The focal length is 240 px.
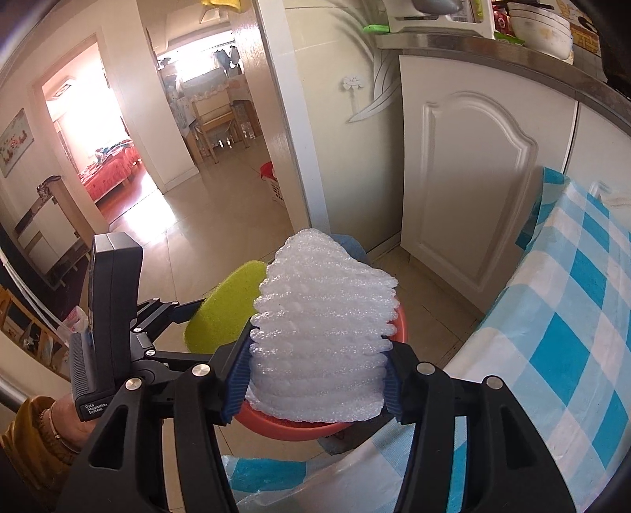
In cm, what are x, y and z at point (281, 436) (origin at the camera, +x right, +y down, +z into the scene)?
(-3.3, 16.2, 18.1)

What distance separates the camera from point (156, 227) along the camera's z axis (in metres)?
1.578

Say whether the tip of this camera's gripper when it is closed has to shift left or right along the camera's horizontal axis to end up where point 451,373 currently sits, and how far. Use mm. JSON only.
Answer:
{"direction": "right", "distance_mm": 85}

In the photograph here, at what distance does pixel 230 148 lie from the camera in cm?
235.8

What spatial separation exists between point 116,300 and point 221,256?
3.754 feet

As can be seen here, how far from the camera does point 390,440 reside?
0.106m

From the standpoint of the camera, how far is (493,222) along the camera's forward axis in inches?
17.49

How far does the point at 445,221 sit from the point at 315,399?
2.072 feet

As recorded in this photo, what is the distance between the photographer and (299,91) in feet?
1.326

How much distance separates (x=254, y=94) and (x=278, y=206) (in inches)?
32.76

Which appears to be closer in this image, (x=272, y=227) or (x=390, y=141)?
(x=390, y=141)

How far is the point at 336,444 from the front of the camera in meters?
0.330

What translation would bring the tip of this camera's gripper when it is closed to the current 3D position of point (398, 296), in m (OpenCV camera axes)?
(0.287, 0.089, 0.694)

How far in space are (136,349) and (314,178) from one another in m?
0.517

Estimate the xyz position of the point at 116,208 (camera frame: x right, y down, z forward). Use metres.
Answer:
(-2.537, -0.670, 2.247)

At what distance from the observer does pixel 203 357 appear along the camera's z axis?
14.5 cm

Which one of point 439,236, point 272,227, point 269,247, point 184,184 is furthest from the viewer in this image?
point 184,184

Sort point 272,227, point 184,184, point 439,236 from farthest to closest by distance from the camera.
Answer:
point 184,184
point 272,227
point 439,236

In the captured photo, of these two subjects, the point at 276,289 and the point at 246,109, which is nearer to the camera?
the point at 276,289

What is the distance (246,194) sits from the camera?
1.544 meters

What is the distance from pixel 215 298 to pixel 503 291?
27.8cm

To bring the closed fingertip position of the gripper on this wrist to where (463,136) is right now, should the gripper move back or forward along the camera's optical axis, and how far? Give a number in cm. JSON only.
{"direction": "forward", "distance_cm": 26.7}

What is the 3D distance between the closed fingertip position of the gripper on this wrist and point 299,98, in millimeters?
468

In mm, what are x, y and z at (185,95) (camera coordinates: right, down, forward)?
(-1162, -1461, 1530)

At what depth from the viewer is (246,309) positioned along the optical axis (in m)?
0.214

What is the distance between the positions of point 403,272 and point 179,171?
7.330 ft

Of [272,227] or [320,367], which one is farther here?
[272,227]
